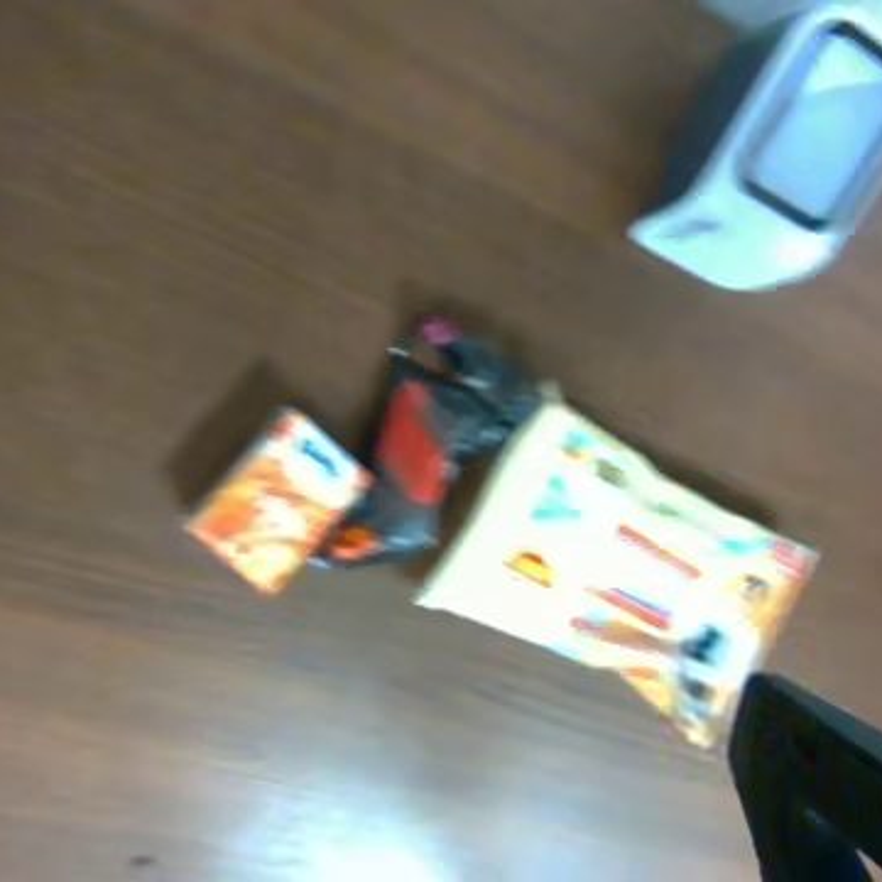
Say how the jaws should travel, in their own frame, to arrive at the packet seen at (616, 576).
Right: 5.7 inches, then down: 7.2 inches, then forward: 11.1 inches
